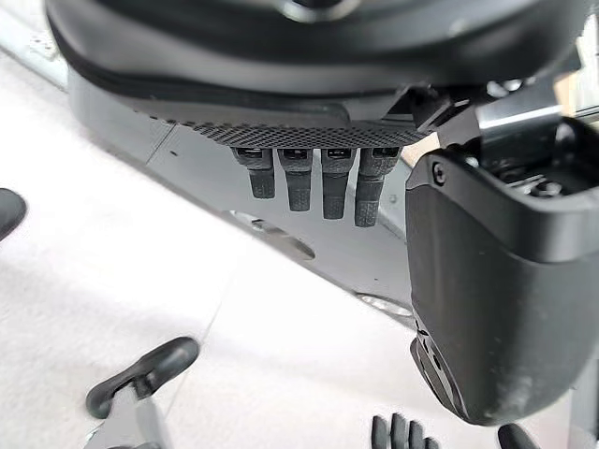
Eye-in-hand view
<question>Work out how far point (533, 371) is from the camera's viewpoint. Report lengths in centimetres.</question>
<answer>7.1 centimetres, roughly.</answer>
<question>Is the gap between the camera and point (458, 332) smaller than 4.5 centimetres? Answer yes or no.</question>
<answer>No.</answer>
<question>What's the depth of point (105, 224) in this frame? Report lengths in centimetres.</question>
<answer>Depth: 53.3 centimetres.</answer>
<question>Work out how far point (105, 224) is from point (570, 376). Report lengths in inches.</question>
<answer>About 25.6 inches, straight-line.</answer>
